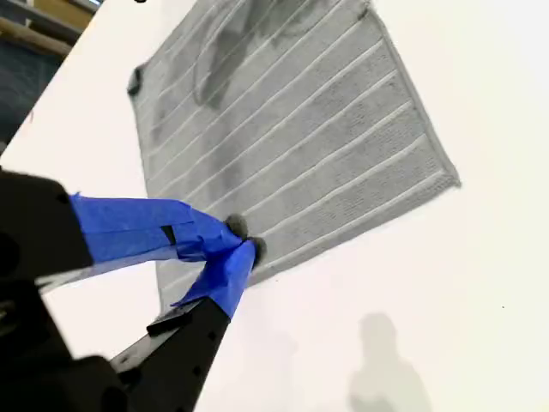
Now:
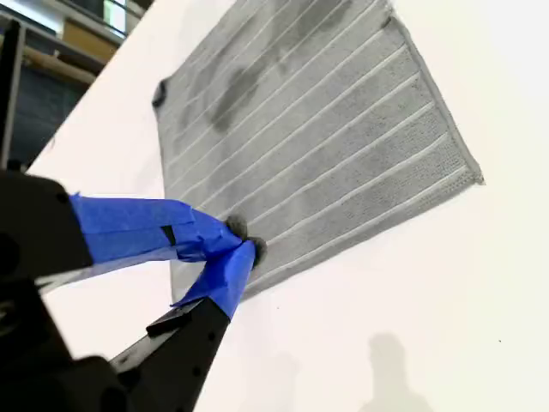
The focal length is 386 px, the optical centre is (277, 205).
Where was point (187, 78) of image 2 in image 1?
[162, 65]
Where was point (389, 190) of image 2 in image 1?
[368, 191]
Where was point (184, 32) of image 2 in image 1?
[155, 14]
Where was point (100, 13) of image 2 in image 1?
out of view
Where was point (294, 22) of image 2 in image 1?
[270, 10]
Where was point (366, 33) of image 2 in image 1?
[343, 26]
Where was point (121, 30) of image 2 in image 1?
out of view
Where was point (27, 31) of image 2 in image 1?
out of view
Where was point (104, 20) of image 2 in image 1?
out of view
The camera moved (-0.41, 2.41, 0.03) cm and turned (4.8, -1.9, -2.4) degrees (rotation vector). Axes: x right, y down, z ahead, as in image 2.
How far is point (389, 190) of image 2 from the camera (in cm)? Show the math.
In image 1: (368, 191)
Lens distortion: small
With the camera's turn undone = (368, 191) rotated by (-4.8, 1.9, 2.4) degrees = (382, 228)
Disparity in y = 228 - 190 = 38 px
Pixels from centre = 228 - 205 = 23 px
Depth = (focal length * move down - pixels from centre * move ahead) / disparity = (386 * 2.41 - 23 * 0.03) / 38 = (930.26 - 0.69) / 38 = 929.57 / 38 = 24.5 cm
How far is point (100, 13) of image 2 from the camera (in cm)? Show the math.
In image 1: out of view, so can't triangulate
Depth ~ 225.2 cm
